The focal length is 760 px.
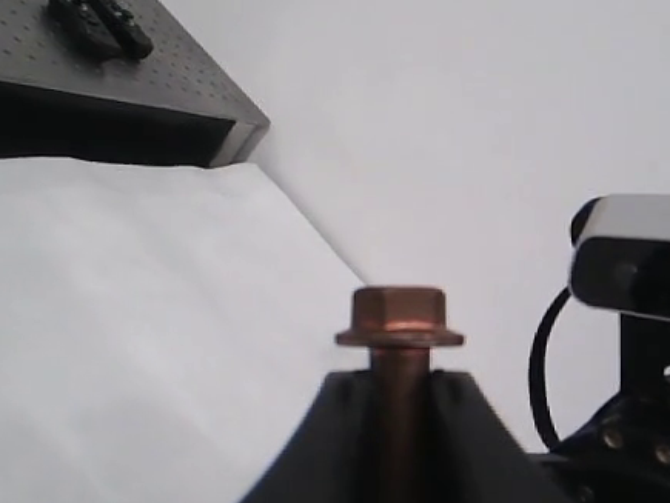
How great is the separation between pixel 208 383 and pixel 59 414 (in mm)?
135

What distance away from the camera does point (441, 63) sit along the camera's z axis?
0.857m

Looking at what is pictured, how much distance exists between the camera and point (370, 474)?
0.355 ft

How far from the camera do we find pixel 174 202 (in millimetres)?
803

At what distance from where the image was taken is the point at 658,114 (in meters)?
0.741

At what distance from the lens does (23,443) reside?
475 millimetres

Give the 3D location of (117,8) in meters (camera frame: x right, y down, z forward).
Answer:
(-0.239, -0.270, 0.859)

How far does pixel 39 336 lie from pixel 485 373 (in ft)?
1.640

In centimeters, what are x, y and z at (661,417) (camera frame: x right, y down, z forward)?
(8.2, 4.2, 18.9)

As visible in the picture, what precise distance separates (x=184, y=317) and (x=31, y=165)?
194 mm

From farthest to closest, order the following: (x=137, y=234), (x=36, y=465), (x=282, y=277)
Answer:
1. (x=282, y=277)
2. (x=137, y=234)
3. (x=36, y=465)

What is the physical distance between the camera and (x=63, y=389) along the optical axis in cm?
52.5

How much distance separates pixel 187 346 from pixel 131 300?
0.192ft

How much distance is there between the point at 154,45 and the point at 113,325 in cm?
45.7

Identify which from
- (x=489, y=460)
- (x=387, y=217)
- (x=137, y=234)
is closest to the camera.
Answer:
(x=489, y=460)

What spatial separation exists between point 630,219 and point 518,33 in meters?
0.671

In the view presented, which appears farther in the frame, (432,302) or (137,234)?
(137,234)

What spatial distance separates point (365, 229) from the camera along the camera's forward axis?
93.1cm

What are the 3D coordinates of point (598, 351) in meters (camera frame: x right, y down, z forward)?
(0.278, 0.106, 0.792)

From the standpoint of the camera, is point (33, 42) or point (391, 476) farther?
point (33, 42)

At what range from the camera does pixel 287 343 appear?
0.732 metres

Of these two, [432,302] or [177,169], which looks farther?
[177,169]

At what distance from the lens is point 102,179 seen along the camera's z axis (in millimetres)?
749
